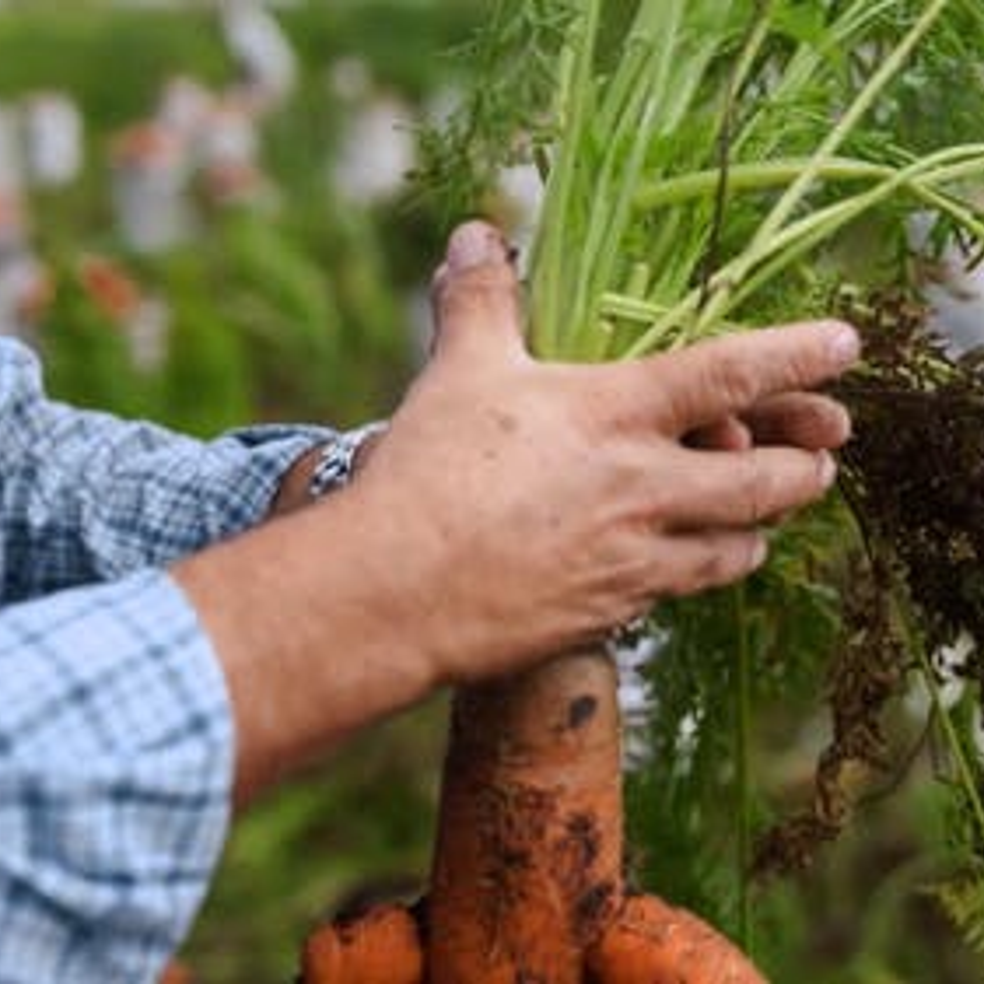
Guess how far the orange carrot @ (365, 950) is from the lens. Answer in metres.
Maybe 1.24 metres.
